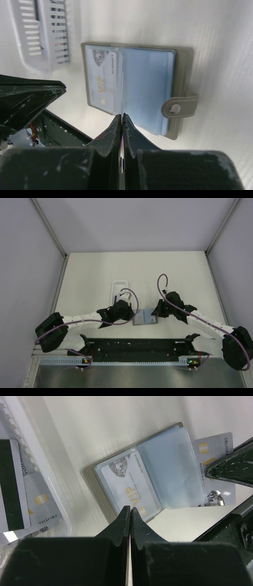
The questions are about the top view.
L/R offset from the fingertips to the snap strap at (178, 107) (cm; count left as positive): -5.4
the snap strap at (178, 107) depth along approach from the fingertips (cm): 0.7
